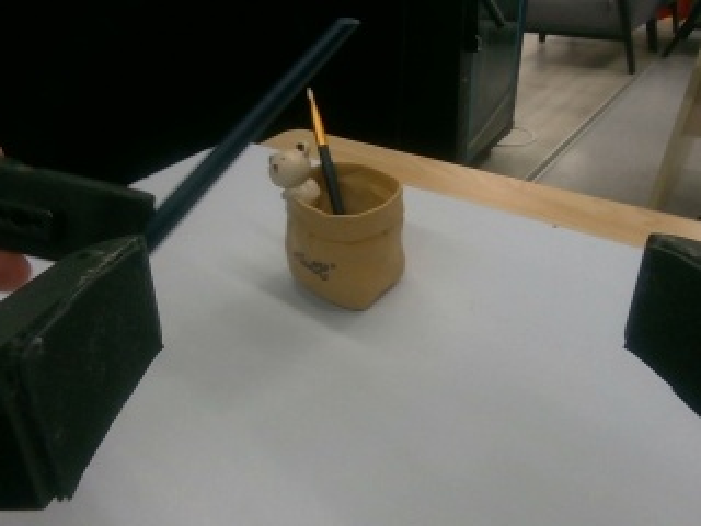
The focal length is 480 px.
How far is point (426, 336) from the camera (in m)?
0.302
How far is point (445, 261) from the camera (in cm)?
36.2
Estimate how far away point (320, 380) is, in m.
0.280
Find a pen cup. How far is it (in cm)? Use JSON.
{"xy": [345, 248], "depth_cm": 29.4}
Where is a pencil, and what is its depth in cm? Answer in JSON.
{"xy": [329, 167], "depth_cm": 32.6}
